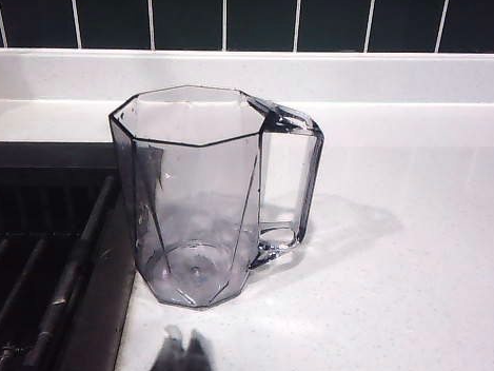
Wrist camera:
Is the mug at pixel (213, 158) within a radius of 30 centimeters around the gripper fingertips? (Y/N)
Y.
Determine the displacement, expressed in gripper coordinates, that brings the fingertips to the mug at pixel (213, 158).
Left: 0.1 centimeters; down: 3.1 centimeters; forward: 12.4 centimeters.
